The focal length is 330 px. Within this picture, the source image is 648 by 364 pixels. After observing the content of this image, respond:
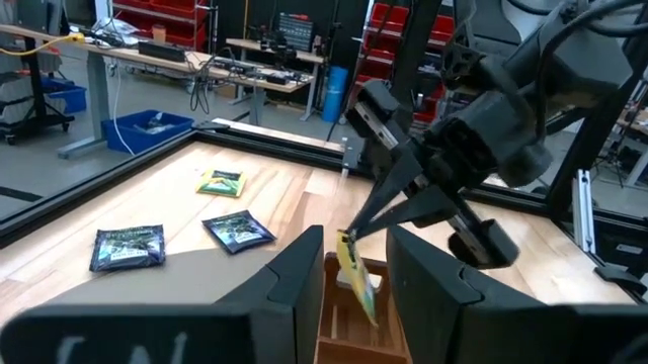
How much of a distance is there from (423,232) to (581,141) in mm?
351

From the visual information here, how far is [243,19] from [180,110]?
1.43m

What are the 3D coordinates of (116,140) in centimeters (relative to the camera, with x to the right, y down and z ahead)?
(-154.0, -33.0, 238.7)

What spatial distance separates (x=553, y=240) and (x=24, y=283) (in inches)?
27.64

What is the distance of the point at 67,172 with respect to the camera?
2.05 metres

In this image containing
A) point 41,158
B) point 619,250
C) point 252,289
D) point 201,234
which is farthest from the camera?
point 41,158

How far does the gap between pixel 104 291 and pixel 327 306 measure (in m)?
0.20

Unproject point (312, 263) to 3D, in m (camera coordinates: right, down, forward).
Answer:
(-0.003, 0.019, 0.078)

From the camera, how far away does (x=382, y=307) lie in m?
0.30

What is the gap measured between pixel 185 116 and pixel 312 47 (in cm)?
165.4

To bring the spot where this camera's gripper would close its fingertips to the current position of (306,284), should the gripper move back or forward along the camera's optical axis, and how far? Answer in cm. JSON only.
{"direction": "back", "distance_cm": 3.9}

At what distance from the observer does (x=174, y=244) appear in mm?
365

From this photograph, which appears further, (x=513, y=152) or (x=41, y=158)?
(x=41, y=158)

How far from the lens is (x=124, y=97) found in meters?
3.30

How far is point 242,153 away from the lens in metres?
0.65

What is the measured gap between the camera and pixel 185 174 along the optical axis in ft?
1.70

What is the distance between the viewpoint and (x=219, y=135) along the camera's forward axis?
66.4 centimetres

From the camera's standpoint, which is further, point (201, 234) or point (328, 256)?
point (201, 234)

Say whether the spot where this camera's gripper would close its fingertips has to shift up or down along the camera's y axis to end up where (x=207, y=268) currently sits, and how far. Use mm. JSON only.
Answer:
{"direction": "down", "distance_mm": 68}

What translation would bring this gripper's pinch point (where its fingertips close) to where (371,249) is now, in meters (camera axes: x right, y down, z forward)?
(0.048, 0.065, 0.321)

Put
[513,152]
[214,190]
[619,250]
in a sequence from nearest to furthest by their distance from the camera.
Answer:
[513,152] → [214,190] → [619,250]

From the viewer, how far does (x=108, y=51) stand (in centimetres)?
190.2

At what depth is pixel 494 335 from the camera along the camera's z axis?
0.162 ft

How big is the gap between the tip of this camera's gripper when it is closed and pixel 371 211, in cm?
13.9

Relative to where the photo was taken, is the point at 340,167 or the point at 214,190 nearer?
the point at 214,190

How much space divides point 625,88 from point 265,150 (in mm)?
629

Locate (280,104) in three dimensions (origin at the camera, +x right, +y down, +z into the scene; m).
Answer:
(-0.550, -0.968, 3.948)
